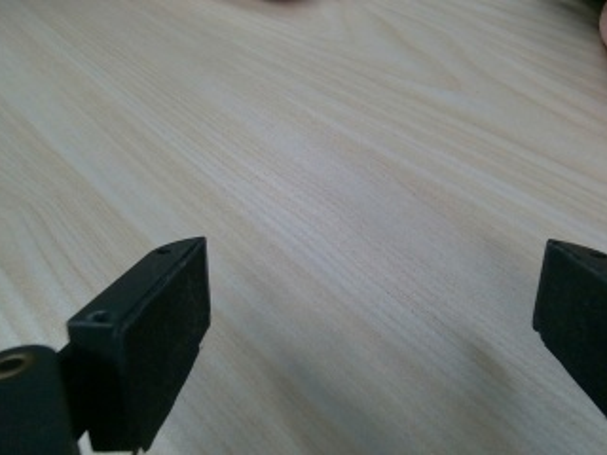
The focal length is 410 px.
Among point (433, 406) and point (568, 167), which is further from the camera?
point (568, 167)

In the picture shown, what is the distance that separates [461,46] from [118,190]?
0.159m

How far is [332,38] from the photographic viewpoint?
0.638ft

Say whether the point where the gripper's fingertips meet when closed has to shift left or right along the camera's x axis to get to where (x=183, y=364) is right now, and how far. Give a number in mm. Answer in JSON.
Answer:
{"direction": "left", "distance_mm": 40}

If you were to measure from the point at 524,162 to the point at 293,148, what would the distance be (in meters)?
0.087

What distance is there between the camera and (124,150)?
170 millimetres

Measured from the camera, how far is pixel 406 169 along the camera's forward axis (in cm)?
15.1

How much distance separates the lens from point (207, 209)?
0.496ft

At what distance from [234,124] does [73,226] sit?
71 millimetres

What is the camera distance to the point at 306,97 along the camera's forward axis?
0.576 ft

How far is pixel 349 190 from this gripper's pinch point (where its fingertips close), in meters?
0.042

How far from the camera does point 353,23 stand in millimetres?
199

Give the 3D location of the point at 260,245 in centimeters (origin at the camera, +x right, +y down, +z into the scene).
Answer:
(-1.4, 0.6, 14.1)

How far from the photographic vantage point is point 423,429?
0.107m

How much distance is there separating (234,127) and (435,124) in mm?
81

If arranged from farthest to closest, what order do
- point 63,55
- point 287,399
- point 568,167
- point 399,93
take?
1. point 63,55
2. point 399,93
3. point 568,167
4. point 287,399

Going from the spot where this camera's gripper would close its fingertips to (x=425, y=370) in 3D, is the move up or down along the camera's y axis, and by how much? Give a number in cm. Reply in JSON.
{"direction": "down", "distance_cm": 3.4}

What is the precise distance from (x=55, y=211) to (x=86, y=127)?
0.042 meters

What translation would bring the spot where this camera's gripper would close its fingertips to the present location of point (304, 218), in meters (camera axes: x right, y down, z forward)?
(-0.016, -0.009, 0.033)

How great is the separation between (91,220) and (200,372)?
0.072 meters

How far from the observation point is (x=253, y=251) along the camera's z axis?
0.140m

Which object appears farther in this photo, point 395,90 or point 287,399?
point 395,90

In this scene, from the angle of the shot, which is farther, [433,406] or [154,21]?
[154,21]

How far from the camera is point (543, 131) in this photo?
0.503 feet

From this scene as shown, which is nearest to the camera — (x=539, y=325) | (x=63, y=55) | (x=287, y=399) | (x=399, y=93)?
(x=539, y=325)

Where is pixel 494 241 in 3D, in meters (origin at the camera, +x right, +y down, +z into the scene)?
(0.063, 0.005, 0.132)

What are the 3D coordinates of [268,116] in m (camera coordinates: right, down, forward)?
(-0.014, -0.046, 0.172)
